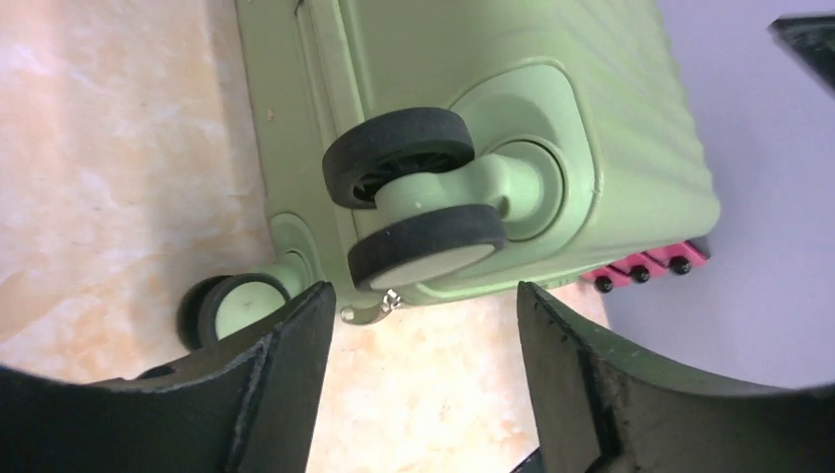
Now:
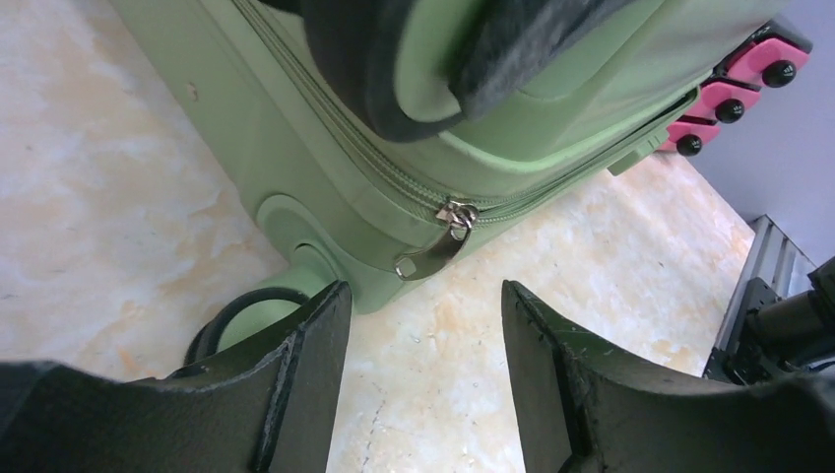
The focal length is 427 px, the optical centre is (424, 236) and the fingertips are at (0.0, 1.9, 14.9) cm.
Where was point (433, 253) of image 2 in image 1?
[369, 310]
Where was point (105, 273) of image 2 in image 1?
[160, 216]
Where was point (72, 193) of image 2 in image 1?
[159, 149]
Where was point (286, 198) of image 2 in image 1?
[299, 220]
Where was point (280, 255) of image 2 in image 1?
[274, 251]
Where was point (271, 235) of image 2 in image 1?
[274, 236]
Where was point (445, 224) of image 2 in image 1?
[381, 300]
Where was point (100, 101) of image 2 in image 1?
[201, 84]
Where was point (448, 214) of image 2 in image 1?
[384, 297]
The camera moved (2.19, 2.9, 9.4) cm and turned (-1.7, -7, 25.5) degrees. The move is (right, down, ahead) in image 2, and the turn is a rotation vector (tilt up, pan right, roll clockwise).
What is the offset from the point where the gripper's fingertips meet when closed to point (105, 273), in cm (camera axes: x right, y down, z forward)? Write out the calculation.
Same point in image 1: (160, 216)
Lens distortion: small
Corrected for the turn = (160, 216) rotated by (1.7, 7, -25.5) degrees = (239, 303)
Disparity in x = 239 - 105 = 134 px
Pixels from centre = 239 - 424 = -185 px
Depth = (focal length * move right - pixels from centre * move ahead) / disparity = (427 * 2.19 - (-185) * 9.4) / 134 = (935.13 - (-1739)) / 134 = 2674.13 / 134 = 20.0 cm
Right of the camera ~ -15.2 cm
Down from the camera ~ 1.8 cm
From the fingertips = (right, down, depth) - fingertips = (-15.2, 1.8, 20.0) - (0.0, 1.9, 14.9) = (-15.2, -0.1, 5.1) cm
If I closed now, would that point be between the fingertips? no
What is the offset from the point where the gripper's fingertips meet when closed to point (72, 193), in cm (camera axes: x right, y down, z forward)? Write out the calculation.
Same point in image 1: (159, 149)
Lens distortion: small
Corrected for the turn = (159, 149) rotated by (1.7, 7, -25.5) degrees = (211, 246)
Disparity in x = 211 - 72 = 139 px
Pixels from centre = 211 - 424 = -213 px
Depth = (focal length * move right - pixels from centre * move ahead) / disparity = (427 * 2.19 - (-213) * 9.4) / 139 = (935.13 - (-2002.2)) / 139 = 2937.33 / 139 = 21.1 cm
Right of the camera ~ -17.7 cm
Down from the camera ~ -2.2 cm
From the fingertips = (right, down, depth) - fingertips = (-17.7, -2.2, 21.1) - (0.0, 1.9, 14.9) = (-17.7, -4.1, 6.2) cm
If I closed now, would that point be between the fingertips? no
